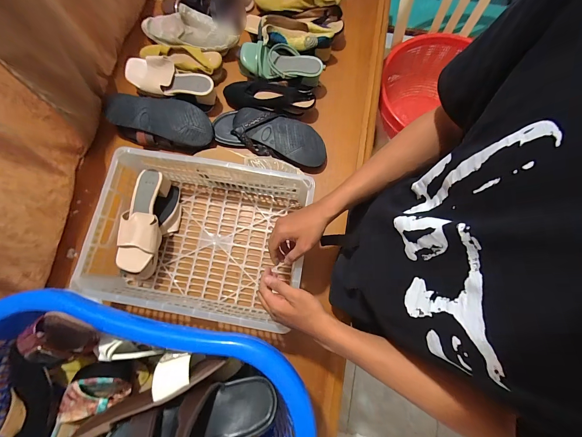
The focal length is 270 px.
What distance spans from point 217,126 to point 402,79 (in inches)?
31.71

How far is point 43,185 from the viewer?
1.852 ft

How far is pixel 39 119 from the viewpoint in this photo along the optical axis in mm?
562

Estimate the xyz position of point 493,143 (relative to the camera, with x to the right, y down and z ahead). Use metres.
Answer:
(0.168, -0.062, 0.223)

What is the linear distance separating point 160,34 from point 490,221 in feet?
2.962

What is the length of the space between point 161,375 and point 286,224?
0.311m

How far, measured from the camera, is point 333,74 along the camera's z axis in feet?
2.643

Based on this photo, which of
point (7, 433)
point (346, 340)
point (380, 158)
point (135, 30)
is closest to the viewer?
point (346, 340)

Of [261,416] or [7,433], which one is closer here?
[261,416]

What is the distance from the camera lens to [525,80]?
210mm

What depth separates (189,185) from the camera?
0.700 metres

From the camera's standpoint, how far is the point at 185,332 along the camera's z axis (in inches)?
17.09

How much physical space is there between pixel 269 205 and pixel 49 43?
1.803 feet

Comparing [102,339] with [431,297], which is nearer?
[431,297]

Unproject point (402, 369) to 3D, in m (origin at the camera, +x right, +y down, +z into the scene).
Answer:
(0.152, 0.204, 0.363)

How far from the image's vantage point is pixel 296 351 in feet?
2.048

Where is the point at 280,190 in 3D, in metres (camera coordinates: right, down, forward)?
(-0.027, -0.070, 0.662)

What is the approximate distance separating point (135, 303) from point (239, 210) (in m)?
0.303

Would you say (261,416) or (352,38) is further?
(352,38)

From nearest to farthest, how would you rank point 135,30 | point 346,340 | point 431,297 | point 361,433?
point 431,297, point 346,340, point 135,30, point 361,433

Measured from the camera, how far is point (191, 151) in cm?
72.3

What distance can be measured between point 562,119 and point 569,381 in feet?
0.545

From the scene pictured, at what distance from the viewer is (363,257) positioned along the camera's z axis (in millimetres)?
434
